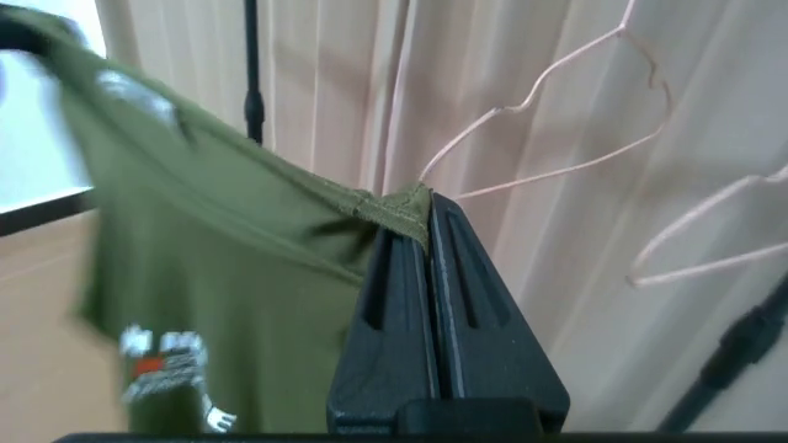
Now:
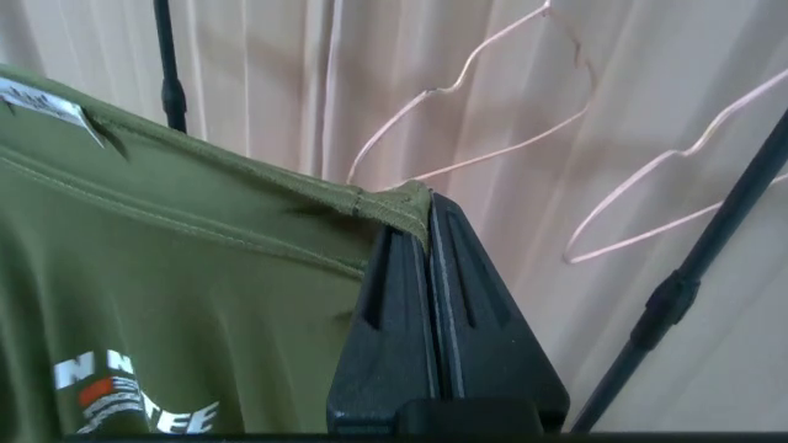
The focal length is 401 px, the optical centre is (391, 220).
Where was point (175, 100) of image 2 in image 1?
[255, 110]
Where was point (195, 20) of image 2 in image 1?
[275, 37]
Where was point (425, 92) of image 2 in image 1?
[494, 110]
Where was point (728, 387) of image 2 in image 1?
out of view
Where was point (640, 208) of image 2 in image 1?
[718, 237]
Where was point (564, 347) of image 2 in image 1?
[626, 380]
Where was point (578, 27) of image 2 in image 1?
[655, 46]
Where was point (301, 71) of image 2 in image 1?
[369, 86]
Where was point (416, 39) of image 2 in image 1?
[484, 57]
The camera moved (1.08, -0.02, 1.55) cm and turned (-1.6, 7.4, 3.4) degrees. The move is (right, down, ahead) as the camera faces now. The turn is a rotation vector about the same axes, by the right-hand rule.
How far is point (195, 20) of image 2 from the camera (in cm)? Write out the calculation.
In image 1: (275, 37)
Lens distortion: small
With the camera's turn undone = (275, 37) rotated by (1.6, -7.4, -3.4) degrees = (202, 23)
Disparity in x = 202 - 195 = 7 px, too small to triangulate
Depth: about 80.0 cm
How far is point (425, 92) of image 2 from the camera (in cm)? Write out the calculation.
In image 1: (494, 110)
Lens distortion: small
With the camera's turn undone = (494, 110) rotated by (1.6, -7.4, -3.4) degrees = (434, 96)
Disparity in x = 434 - 425 = 9 px, too small to triangulate
Depth: about 68.4 cm
